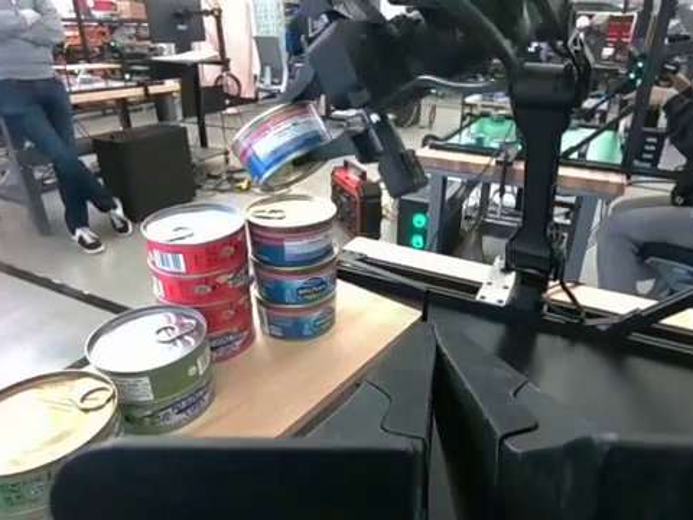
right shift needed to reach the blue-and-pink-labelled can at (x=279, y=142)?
No.
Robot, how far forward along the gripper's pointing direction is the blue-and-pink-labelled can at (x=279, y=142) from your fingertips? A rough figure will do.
29 centimetres along the approach axis.
